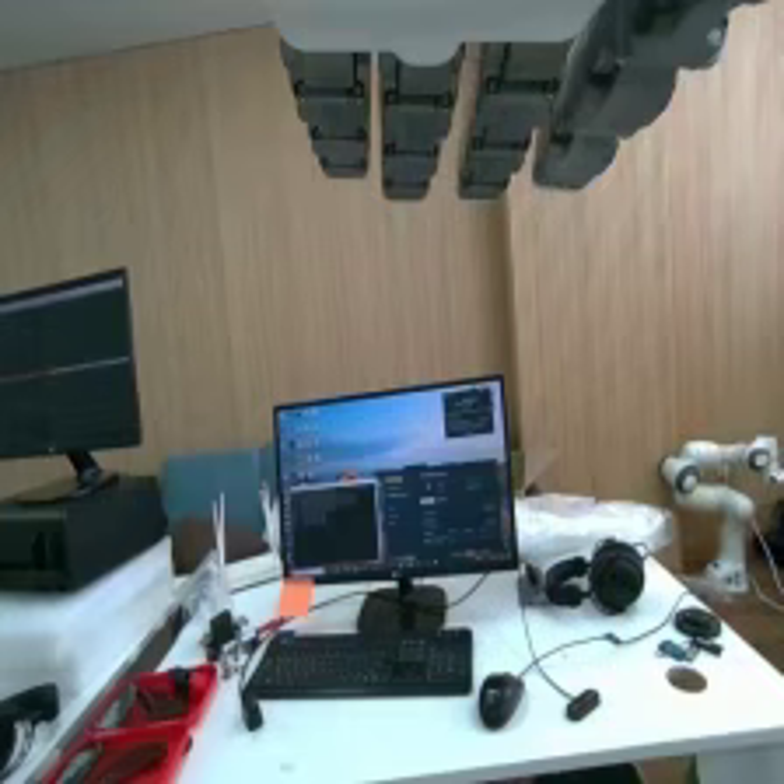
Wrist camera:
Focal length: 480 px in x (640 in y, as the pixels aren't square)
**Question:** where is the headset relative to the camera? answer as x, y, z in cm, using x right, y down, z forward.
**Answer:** (46.4, 30.4, 102.0)

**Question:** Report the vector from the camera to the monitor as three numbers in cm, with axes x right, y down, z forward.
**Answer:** (0.8, 16.2, 109.9)

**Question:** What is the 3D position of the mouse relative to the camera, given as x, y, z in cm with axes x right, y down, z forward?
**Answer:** (17.8, 38.4, 80.9)

